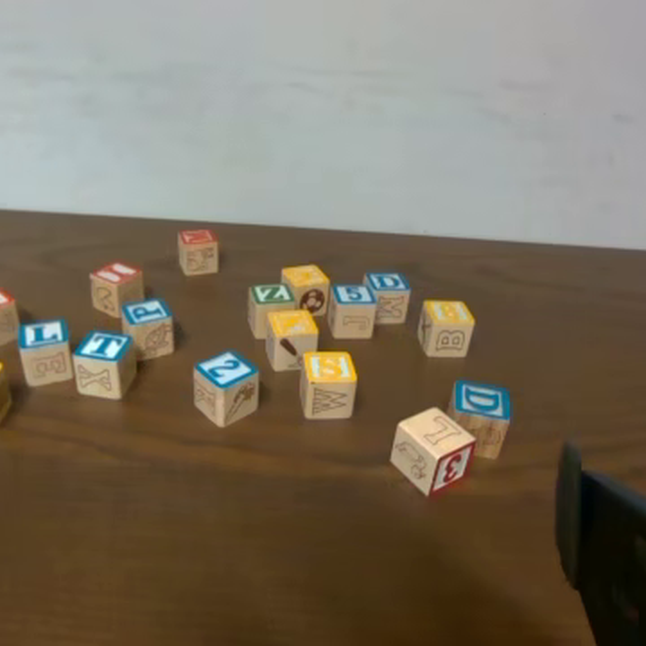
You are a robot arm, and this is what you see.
Please say distance from gripper finger tip until the yellow-faced cube at (447, 322). Reply in plain English.
The gap from the gripper tips to the yellow-faced cube at (447, 322) is around 34 centimetres.
Would a 8 centimetres advance of the TCP along its approach vector fall short of the wooden cube at (431, 456)? Write 1 for yes and 0 for no.
1
how much do we shift the wrist sideways to center the fingers on the wooden cube at (431, 456)
Reply in plain English.
Lining my fingers up with the wooden cube at (431, 456) takes a sideways move of 9 centimetres to the right.
